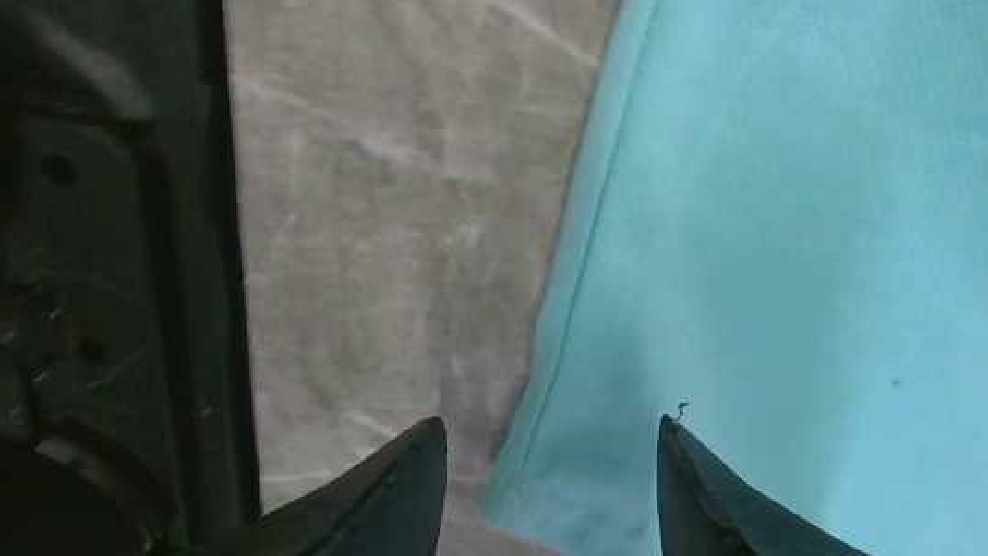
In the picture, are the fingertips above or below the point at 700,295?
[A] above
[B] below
B

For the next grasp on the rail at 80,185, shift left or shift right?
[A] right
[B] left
B

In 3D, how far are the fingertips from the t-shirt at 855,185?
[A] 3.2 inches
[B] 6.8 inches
A

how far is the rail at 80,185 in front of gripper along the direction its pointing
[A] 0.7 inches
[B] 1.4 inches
B

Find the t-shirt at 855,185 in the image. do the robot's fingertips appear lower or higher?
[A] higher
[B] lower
B

